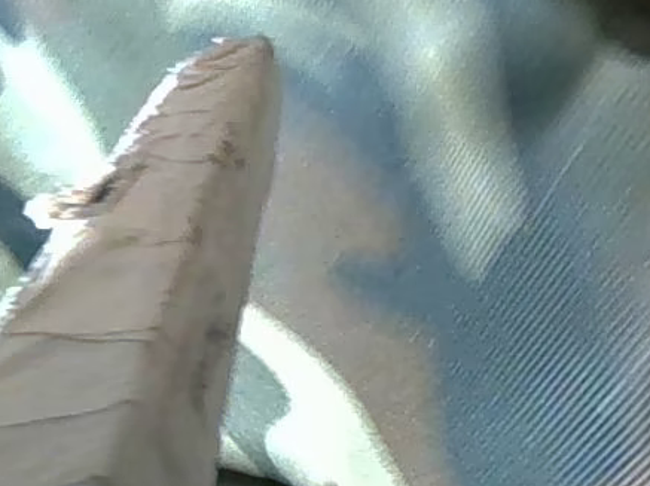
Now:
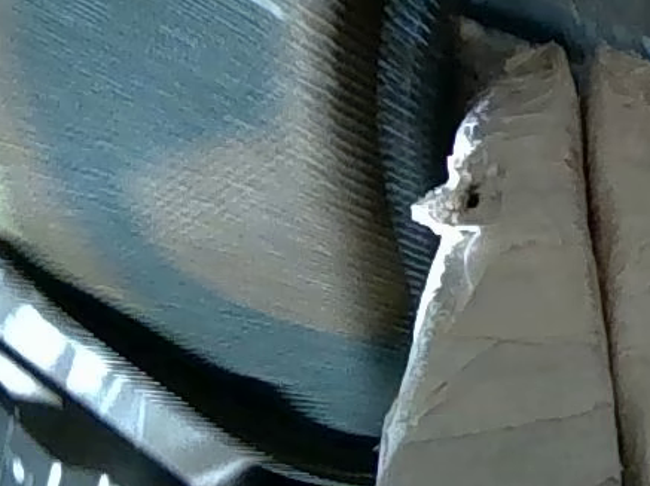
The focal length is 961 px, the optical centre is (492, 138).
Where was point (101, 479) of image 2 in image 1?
out of view
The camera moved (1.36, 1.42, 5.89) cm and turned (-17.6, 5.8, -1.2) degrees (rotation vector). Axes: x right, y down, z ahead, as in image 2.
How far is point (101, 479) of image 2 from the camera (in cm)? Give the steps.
Same point in image 1: out of view, so can't triangulate
Depth ≈ 55.9 cm
